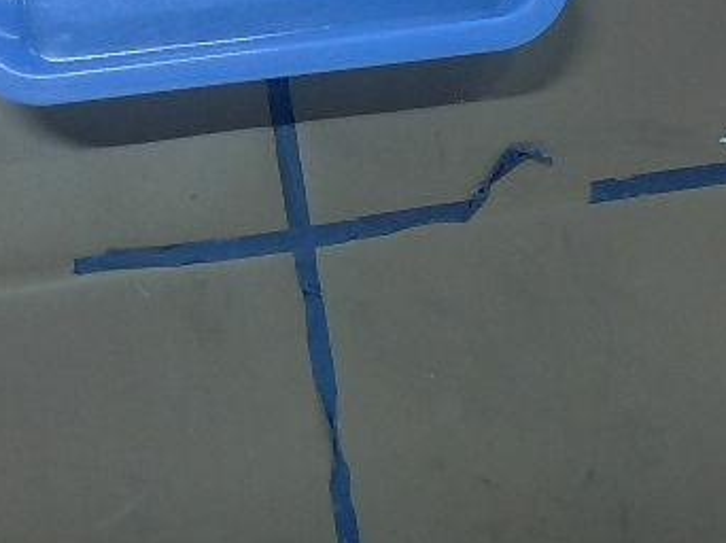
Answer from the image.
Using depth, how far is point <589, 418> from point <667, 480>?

Around 4.7 cm

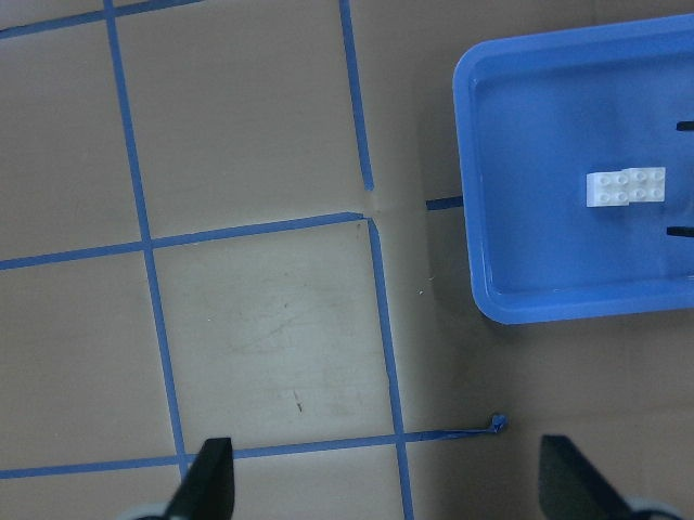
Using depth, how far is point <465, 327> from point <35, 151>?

Around 49.7 cm

